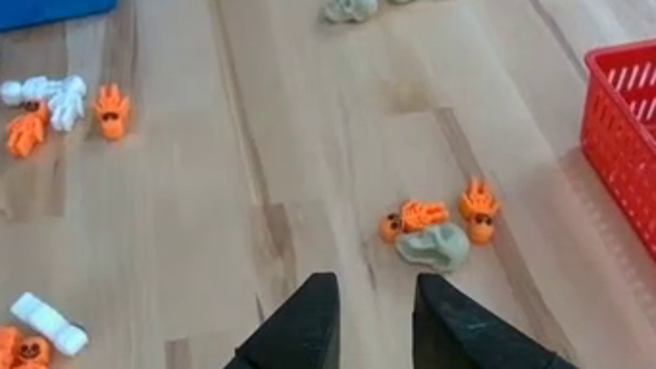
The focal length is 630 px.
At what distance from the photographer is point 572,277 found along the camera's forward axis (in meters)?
0.300

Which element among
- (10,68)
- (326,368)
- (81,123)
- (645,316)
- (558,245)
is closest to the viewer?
(326,368)

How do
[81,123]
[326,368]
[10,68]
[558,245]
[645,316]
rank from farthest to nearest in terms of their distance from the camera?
[10,68], [81,123], [558,245], [645,316], [326,368]

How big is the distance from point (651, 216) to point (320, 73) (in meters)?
0.198

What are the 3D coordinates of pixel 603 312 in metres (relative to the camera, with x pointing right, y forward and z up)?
(0.128, 0.290, -0.060)

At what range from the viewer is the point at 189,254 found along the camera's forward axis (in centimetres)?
30.5

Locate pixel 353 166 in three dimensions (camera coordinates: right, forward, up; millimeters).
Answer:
(14, 340, 10)

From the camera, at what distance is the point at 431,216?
309mm

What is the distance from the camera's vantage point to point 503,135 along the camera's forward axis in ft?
1.169

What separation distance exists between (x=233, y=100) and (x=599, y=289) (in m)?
0.221

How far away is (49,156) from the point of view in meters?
0.341

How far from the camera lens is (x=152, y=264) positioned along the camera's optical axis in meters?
0.301

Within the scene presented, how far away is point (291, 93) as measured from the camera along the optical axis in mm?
374

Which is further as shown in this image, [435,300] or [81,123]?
[81,123]

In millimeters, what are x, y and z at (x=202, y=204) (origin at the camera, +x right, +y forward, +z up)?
(-64, 323, -11)

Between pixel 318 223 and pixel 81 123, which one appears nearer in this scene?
pixel 318 223

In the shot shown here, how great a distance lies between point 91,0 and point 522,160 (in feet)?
0.927

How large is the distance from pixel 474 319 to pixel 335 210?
237 millimetres

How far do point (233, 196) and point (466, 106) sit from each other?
14.6cm

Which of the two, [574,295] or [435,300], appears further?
[574,295]

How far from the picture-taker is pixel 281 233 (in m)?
0.313

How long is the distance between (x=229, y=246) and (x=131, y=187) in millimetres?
65

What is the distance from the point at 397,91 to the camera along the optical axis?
377mm
